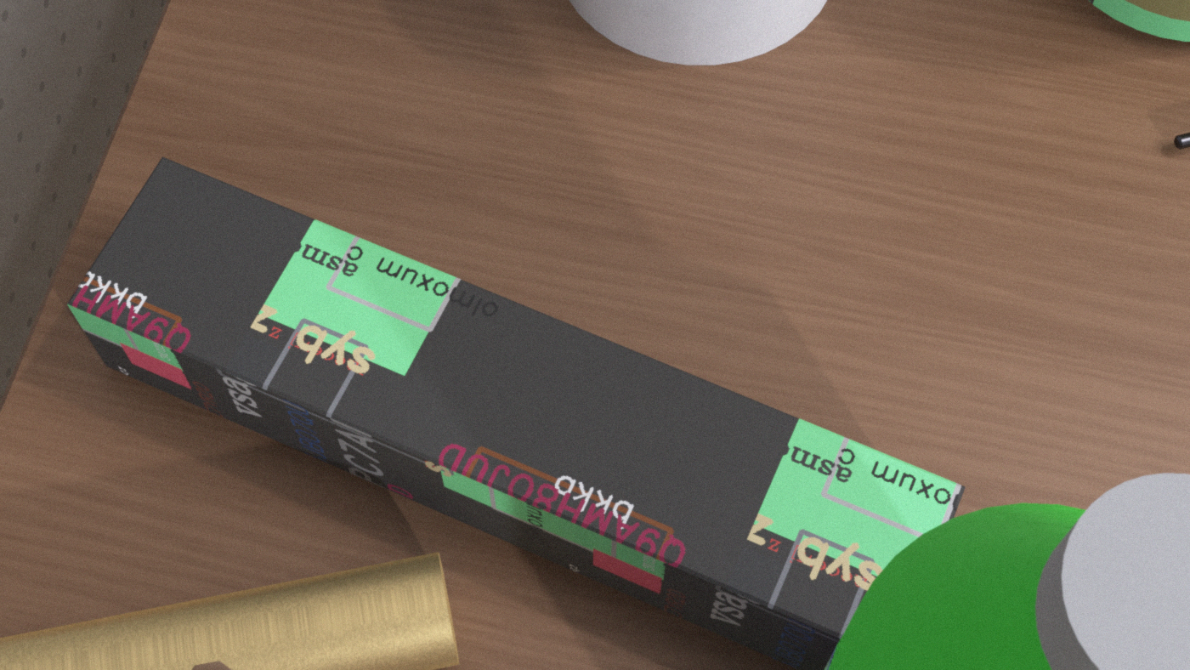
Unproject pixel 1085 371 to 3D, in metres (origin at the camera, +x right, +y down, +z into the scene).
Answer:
(0.127, 0.010, 0.440)

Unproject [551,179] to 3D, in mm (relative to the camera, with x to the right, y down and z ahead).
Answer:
(-12, -42, 463)

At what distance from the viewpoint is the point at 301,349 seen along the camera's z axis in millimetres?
399

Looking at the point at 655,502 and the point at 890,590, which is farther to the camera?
the point at 655,502

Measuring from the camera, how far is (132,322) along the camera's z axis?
40.2 cm

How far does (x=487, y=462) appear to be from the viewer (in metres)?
0.388

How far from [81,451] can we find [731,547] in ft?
0.554

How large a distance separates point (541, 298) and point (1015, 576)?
0.760 feet

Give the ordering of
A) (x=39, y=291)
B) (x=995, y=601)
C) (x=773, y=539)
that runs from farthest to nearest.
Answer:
(x=39, y=291) > (x=773, y=539) > (x=995, y=601)

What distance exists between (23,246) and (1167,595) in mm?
570

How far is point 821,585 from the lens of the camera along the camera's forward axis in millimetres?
376

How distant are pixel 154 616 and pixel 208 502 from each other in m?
0.043

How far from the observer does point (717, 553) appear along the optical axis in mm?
379

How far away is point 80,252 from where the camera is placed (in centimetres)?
45.3

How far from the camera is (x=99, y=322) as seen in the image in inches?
16.01

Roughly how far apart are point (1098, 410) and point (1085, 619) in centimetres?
24.7

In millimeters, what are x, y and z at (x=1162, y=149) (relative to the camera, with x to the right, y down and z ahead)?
(156, -51, 468)

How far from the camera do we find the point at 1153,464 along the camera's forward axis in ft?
1.407

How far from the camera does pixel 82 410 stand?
43.4 centimetres

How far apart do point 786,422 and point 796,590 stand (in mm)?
40

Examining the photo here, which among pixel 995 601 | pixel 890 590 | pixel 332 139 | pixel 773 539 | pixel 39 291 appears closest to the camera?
pixel 995 601

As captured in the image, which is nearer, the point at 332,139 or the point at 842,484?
the point at 842,484

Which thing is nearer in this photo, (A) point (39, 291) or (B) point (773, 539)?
(B) point (773, 539)
